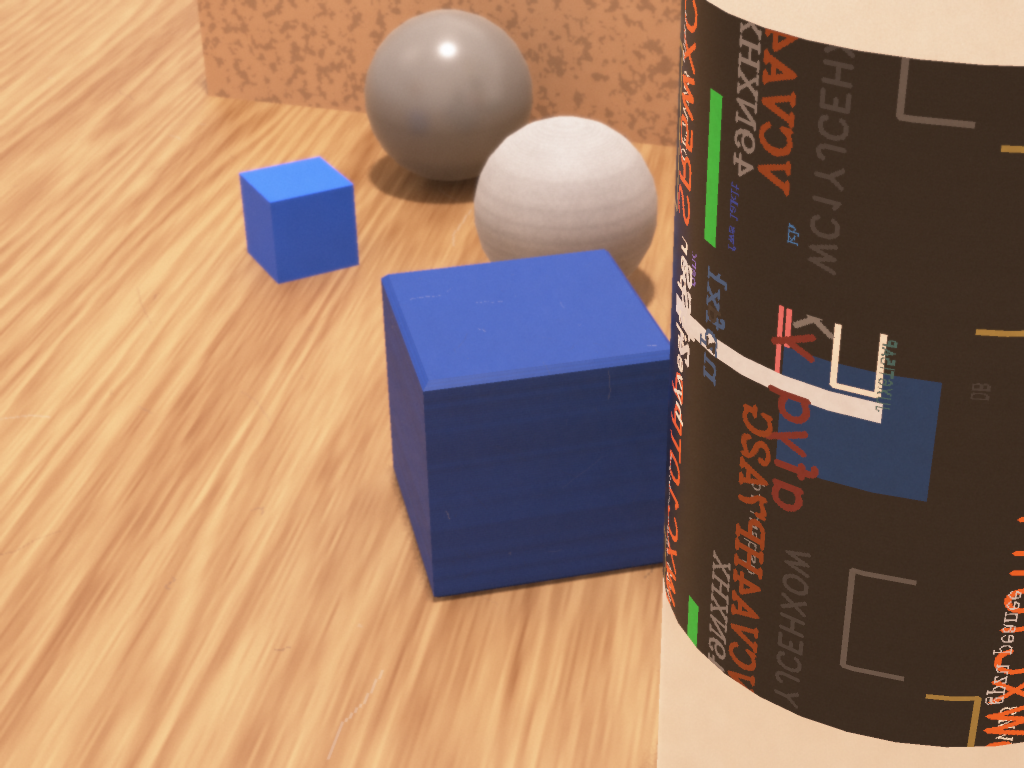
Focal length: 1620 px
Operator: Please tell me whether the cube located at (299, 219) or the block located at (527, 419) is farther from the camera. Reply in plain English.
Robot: Depth comparison of the cube located at (299, 219) and the block located at (527, 419): the farther is the cube.
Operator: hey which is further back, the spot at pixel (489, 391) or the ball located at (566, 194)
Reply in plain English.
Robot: When the spot at pixel (489, 391) and the ball located at (566, 194) are compared by camera distance, the farther is the ball located at (566, 194).
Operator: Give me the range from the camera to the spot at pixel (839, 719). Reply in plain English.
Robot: Relative to the camera, the spot at pixel (839, 719) sits at a depth of 17.4 centimetres.
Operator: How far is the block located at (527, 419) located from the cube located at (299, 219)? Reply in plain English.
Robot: As the crow flies, the block located at (527, 419) to the cube located at (299, 219) is 13.0 centimetres.
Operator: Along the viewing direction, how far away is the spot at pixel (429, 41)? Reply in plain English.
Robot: The spot at pixel (429, 41) appears at a camera distance of 39.2 centimetres.
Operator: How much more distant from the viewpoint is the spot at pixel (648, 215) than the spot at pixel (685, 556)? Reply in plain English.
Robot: The depth of the spot at pixel (648, 215) exceeds that of the spot at pixel (685, 556) by 15.4 centimetres.
